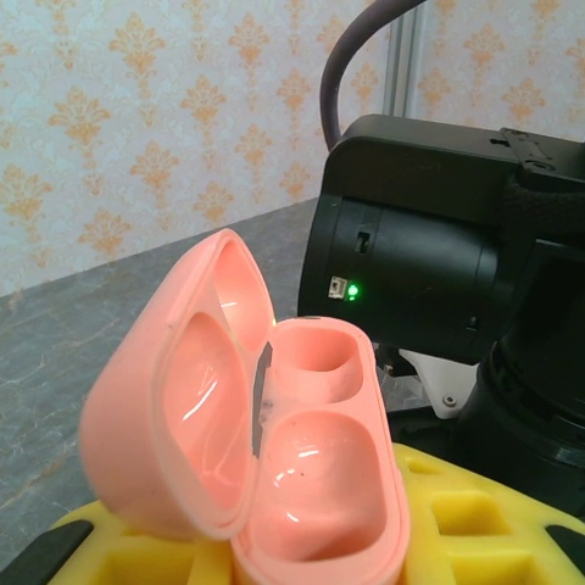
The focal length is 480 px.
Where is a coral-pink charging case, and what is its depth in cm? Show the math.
Location: (312, 511)
Edge pixels: (124, 339), (408, 535)
Apparent size = √((408 - 124)² + (535 - 339)²) = 345 px
Actual size ≈ 4.1 cm
Depth = focal length × actual size / apparent size = 480 × 4.1 / 345 = 5.7 cm
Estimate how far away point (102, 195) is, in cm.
51.9
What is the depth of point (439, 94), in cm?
73.0
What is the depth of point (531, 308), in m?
0.14
